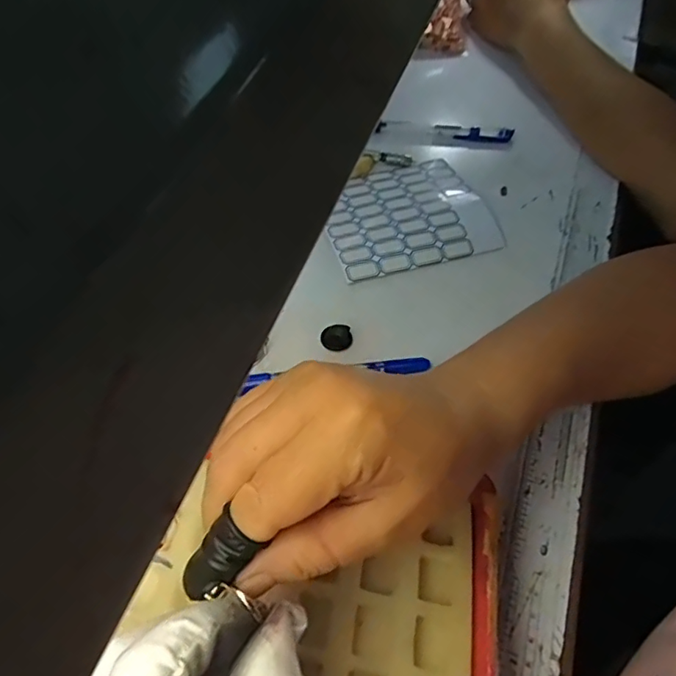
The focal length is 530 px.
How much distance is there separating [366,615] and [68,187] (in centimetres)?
41.1

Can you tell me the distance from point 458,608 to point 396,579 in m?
0.03

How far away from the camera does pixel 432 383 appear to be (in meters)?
0.21

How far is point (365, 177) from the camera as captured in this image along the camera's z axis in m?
0.42

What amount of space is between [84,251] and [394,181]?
10.98 inches

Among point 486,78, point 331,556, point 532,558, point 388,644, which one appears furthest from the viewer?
point 486,78

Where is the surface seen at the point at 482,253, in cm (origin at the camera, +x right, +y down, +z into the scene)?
(10.2, -6.0, 37.6)

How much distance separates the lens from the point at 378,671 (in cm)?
21.5

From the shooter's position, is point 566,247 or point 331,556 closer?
point 331,556

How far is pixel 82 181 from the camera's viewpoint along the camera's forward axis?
1.479ft

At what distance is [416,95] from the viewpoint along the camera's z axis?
59.3cm

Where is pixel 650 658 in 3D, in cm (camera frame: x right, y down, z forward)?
(14.3, 14.6, 24.3)

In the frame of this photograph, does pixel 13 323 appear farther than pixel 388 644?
Yes

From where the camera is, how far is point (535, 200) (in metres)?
0.41

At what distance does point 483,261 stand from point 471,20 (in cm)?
34.1

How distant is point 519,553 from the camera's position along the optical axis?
0.857 ft

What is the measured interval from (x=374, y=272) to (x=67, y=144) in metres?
0.28

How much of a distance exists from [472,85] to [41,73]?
0.39 m

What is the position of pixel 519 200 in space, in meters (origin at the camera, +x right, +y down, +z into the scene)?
(0.141, -0.107, 0.411)

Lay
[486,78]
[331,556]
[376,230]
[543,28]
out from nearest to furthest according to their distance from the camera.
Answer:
1. [331,556]
2. [376,230]
3. [543,28]
4. [486,78]

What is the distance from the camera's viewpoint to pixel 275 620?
0.545ft

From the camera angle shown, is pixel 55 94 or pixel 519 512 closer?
pixel 519 512

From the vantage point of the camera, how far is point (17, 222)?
1.492 ft
